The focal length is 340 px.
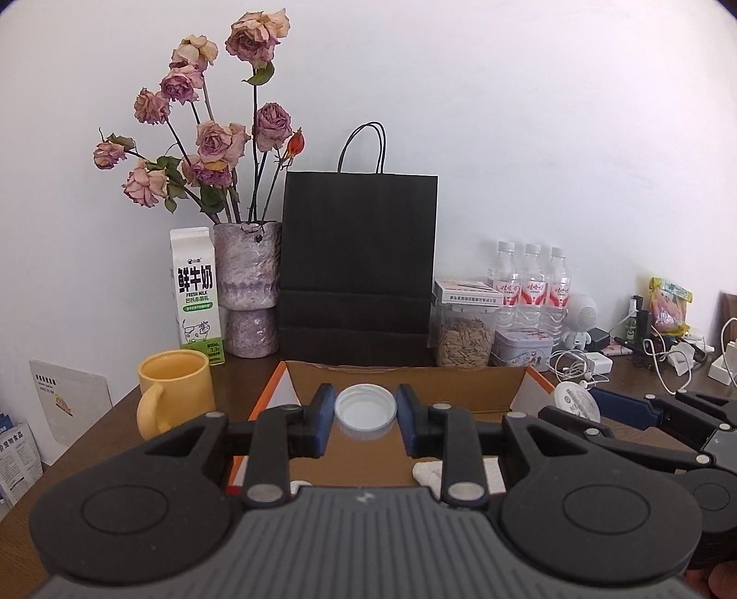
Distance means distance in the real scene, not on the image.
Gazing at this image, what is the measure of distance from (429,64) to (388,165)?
243 millimetres

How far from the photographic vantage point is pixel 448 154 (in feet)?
2.000

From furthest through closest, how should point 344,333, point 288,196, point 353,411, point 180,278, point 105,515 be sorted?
point 344,333, point 288,196, point 180,278, point 353,411, point 105,515

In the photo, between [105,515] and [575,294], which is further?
[575,294]

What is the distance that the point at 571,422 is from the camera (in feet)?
0.510

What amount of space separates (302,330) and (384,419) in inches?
18.44

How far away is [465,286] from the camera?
0.564 meters

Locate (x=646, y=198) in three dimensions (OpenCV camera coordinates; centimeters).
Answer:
(70.2, -27.4, 61.6)

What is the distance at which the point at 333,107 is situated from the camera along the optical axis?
0.587m

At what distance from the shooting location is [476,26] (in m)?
0.532

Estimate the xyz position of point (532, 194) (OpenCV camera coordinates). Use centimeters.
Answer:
(34.3, -23.4, 62.6)

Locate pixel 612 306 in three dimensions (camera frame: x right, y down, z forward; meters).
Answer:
(0.600, -0.003, 0.682)

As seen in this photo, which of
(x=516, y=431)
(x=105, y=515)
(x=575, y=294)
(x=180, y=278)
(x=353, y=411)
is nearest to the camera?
(x=105, y=515)

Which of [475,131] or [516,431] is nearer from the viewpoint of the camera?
[516,431]

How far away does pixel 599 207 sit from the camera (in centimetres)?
62.7

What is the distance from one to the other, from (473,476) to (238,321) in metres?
0.571

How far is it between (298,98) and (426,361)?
567mm

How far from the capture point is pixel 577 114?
57.6cm

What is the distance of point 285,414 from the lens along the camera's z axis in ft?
0.320

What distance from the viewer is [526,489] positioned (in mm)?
56

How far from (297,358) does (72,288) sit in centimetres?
68.8

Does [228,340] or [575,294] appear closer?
[228,340]

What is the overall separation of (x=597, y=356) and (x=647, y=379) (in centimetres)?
13.2
